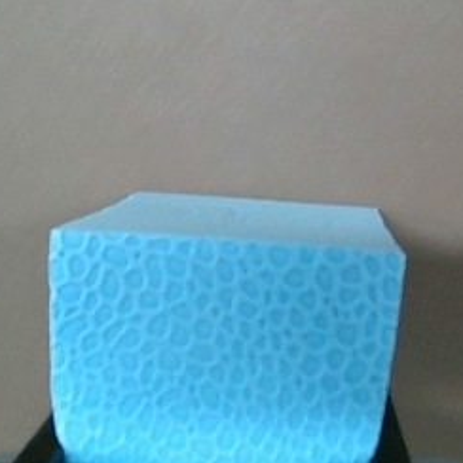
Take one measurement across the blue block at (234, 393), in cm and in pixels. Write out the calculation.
True size ~ 5.7 cm
Edge pixels: (51, 378), (384, 406)
Size in the image = sqrt((384 - 51)**2 + (406 - 378)**2) = 334 px
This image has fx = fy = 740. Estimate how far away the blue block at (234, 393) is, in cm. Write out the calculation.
Depth = focal length * true size / size in the image = 740 * 5.7 / 334 = 12.6 cm
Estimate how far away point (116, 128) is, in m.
0.184
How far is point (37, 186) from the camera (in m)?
0.186
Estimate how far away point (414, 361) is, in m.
0.179
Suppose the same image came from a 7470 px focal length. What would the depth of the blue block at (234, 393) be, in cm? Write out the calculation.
Depth = focal length * true size / size in the image = 7470 * 5.7 / 334 = 127.5 cm
